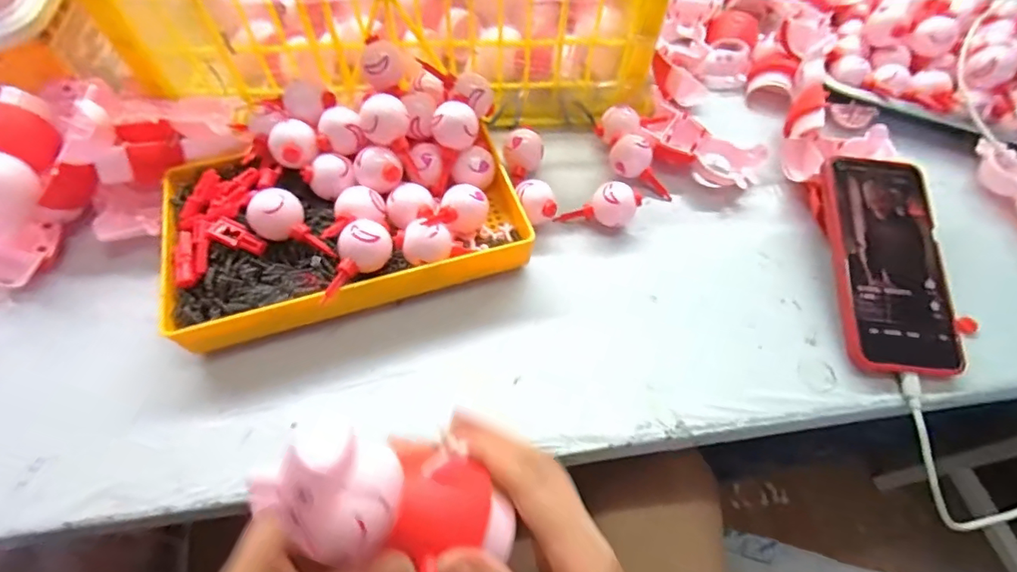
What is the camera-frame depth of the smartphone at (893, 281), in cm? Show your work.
Opposite edges: (867, 159), (910, 373)
True size across the line of sight: about 15.8 cm
Apparent size = sqrt((910 - 867)^2 + (373 - 159)^2) = 218 px
Focal length: about 500 px
Distance = focal length * true size / apparent size = 500 * 15.8 / 218 = 36.2 cm
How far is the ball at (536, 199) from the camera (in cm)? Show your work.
Opposite edges: (528, 179), (548, 221)
True size across the line of sight: about 3.7 cm
Apparent size = sqrt((548 - 528)^2 + (221 - 179)^2) = 47 px
Distance = focal length * true size / apparent size = 500 * 3.7 / 47 = 39.4 cm
